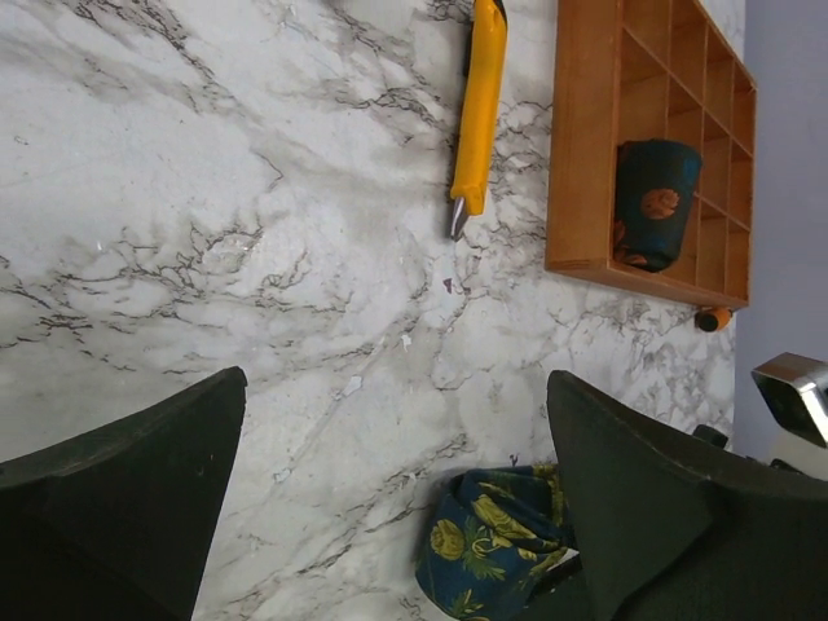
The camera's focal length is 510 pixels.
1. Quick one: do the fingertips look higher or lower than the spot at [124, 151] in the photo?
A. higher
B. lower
B
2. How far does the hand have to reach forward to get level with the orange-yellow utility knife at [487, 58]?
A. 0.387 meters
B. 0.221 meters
B
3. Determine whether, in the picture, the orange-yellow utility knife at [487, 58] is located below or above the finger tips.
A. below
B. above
B
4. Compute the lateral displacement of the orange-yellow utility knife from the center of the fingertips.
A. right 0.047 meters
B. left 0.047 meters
A
